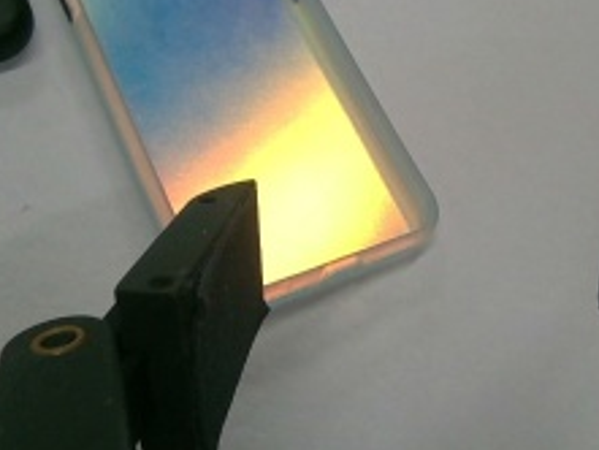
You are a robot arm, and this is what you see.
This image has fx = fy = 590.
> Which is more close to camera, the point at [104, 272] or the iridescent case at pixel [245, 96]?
the point at [104, 272]
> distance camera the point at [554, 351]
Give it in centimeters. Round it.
17 centimeters
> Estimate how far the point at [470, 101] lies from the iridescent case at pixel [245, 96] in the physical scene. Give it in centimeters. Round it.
8 centimeters
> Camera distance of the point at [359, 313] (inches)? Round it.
6 inches
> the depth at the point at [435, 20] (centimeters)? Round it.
21 centimeters
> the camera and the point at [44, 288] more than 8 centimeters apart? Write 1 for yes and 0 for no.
1
